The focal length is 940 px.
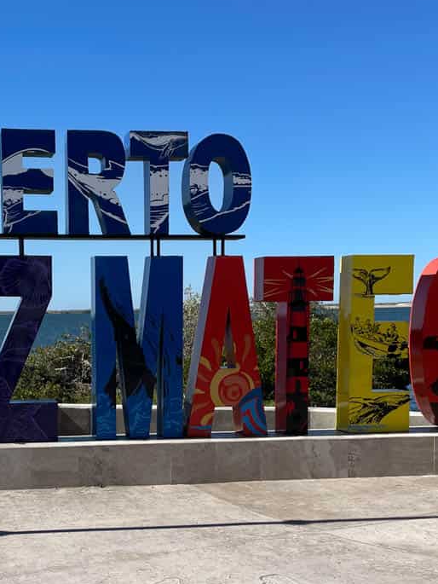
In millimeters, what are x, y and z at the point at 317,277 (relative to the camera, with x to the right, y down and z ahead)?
(1410, -181, 13995)

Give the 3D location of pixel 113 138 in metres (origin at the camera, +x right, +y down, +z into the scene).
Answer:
(-1.50, -2.12, 13.55)

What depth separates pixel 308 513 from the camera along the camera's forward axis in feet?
35.7

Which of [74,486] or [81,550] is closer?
[81,550]

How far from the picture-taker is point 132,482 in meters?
12.7

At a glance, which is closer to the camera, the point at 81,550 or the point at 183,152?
the point at 81,550

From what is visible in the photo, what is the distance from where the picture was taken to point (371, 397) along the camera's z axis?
1421 centimetres

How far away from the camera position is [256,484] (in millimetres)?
12913

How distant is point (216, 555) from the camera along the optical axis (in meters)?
8.64

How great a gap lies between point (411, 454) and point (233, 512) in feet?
12.9

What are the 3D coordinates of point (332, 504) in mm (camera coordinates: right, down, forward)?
(1413, 2619, 11525)

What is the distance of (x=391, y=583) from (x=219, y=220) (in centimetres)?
719

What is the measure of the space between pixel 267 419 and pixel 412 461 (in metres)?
5.05

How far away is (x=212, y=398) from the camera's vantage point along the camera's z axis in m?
13.5

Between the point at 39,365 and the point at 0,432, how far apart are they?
623 inches

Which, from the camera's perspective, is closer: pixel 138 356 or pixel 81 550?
pixel 81 550

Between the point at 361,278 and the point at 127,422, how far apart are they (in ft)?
13.1

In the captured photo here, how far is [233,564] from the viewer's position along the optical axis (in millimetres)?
8272

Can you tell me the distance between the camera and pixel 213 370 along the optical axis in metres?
13.5

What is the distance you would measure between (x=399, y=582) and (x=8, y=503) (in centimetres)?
540

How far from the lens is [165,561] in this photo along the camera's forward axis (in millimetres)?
8373
